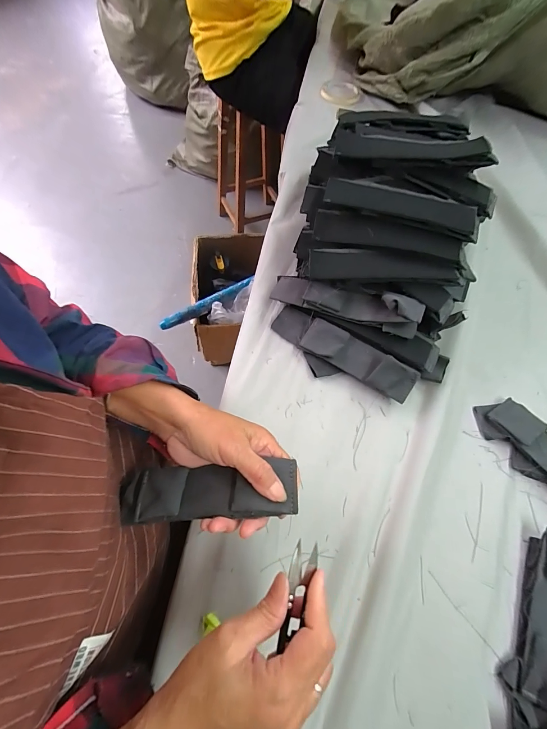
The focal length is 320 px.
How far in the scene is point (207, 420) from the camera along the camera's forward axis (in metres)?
0.268

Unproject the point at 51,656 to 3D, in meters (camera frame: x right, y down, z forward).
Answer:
(-0.126, 0.166, 0.181)

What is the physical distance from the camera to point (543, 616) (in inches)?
12.05

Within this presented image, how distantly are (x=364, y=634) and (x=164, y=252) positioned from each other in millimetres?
1645

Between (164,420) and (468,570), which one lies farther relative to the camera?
(468,570)

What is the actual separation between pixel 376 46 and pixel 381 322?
725 millimetres

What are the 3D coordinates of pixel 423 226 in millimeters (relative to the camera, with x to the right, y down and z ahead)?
(184, -169, 387)

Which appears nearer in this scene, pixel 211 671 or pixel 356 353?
pixel 211 671

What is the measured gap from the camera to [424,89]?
68.1 cm

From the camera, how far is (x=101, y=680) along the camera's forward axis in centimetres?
27.3

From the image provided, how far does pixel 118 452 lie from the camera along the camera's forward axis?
0.360 m

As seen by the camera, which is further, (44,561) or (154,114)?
(154,114)

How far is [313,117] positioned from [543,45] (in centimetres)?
44.4

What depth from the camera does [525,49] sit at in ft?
2.036

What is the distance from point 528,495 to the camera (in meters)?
0.371

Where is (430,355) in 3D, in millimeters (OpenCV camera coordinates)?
(199, -12, 401)

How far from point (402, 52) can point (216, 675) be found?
1.014 metres

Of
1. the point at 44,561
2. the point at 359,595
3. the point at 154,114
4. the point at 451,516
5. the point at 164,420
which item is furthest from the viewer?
the point at 154,114

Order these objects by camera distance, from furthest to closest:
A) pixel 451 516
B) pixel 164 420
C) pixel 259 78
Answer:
pixel 259 78
pixel 451 516
pixel 164 420

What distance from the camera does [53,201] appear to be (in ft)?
5.569

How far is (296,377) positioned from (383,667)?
0.302 meters

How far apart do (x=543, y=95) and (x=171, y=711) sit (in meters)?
1.149

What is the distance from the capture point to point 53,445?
0.194m
